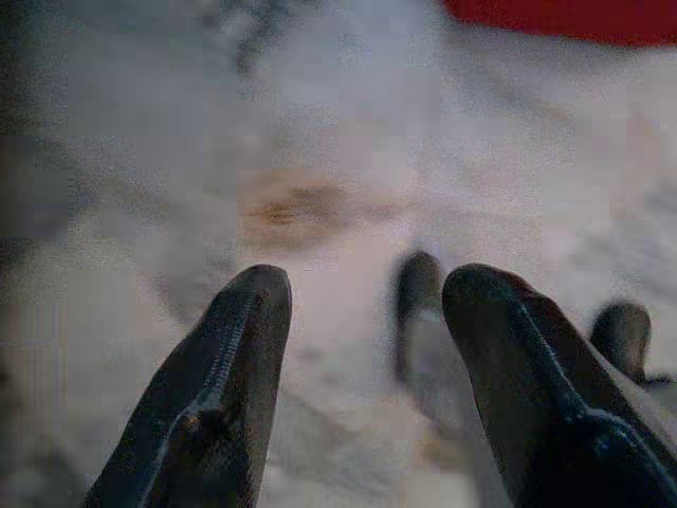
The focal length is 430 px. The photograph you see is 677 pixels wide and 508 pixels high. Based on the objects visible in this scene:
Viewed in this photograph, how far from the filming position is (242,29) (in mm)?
665

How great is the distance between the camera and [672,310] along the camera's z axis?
1.988ft

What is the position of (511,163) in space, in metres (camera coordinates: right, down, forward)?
(0.245, -0.127, 0.612)

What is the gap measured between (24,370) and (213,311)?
41.26 inches

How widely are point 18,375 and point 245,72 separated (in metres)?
0.78

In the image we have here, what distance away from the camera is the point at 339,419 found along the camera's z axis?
0.63m

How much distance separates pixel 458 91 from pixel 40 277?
87.9 cm

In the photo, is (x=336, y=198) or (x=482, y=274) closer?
(x=482, y=274)

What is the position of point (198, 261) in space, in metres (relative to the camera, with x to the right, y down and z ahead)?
(-0.226, 0.017, 0.660)

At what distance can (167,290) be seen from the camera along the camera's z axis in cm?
70.0

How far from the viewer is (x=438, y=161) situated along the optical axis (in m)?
0.62

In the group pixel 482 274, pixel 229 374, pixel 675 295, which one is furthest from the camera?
pixel 675 295

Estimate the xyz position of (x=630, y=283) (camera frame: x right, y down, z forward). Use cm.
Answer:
(41.9, 4.7, 60.9)

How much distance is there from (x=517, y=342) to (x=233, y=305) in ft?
0.16

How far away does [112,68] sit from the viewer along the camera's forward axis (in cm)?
87.1

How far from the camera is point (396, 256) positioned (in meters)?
0.62

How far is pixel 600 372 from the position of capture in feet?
0.20

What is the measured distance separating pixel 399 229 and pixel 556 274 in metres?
0.24

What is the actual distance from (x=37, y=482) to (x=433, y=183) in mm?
1000

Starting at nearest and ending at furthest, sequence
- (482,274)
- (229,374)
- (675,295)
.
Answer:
(229,374)
(482,274)
(675,295)

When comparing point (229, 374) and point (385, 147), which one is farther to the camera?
point (385, 147)

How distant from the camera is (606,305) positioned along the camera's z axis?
61.1cm
